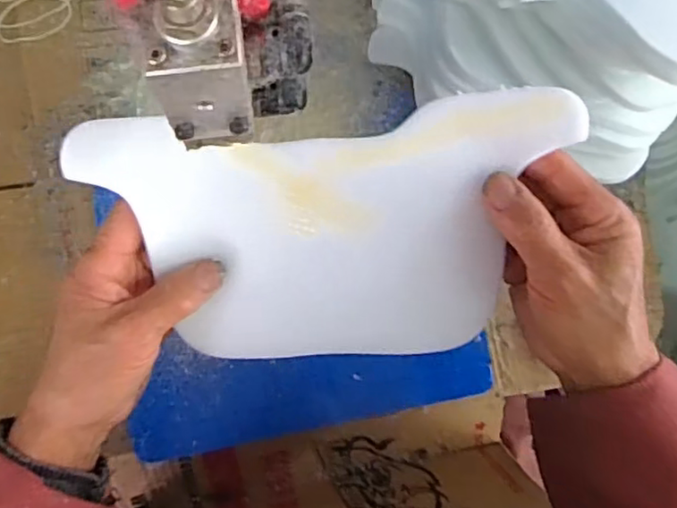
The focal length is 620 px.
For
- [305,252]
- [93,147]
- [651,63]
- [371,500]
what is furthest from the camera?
[371,500]

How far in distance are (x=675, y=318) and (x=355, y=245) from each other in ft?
2.38

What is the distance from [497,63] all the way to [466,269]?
0.20 meters

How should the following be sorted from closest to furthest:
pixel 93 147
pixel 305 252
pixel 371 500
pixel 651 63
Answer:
pixel 93 147, pixel 305 252, pixel 651 63, pixel 371 500

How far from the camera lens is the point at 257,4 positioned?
242mm

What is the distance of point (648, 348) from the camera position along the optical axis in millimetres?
334

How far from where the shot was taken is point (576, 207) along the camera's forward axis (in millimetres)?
336

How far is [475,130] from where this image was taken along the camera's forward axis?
326 millimetres

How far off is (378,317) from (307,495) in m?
0.24

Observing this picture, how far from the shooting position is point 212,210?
337 mm

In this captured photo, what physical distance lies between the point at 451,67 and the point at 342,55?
0.362 feet

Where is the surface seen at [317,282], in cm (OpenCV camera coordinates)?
(-1.3, 1.6, 35.4)

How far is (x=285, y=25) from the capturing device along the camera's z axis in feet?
0.82

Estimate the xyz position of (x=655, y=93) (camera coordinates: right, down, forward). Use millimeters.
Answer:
(219, -111, 457)

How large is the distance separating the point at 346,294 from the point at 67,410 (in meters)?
0.16

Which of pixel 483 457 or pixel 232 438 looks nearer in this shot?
pixel 232 438

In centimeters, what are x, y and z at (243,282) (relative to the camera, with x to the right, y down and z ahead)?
(-5.4, 1.6, 35.0)

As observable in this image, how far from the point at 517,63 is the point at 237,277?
0.28 m

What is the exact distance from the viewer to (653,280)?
1.868 ft

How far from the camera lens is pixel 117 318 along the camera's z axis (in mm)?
316

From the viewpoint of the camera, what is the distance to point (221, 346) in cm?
35.8

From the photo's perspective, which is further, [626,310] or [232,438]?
[232,438]
